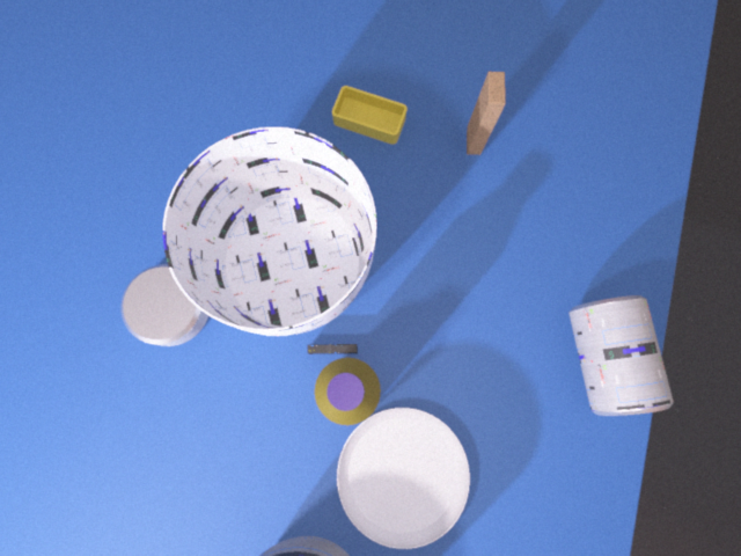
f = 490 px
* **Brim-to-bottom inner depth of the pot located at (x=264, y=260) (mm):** 128
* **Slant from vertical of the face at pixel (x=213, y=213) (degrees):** 9
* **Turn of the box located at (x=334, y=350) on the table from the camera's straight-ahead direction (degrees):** 89
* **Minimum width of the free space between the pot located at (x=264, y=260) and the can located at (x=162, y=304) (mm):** 15
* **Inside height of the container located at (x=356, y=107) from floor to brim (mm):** 20
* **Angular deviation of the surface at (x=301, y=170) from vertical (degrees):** 8
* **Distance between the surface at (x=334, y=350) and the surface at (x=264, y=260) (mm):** 130
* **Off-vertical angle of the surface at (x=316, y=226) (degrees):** 90
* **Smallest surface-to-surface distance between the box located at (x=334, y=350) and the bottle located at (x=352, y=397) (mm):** 8
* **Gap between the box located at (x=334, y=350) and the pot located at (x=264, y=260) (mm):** 16
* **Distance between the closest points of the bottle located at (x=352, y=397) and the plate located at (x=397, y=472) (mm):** 4
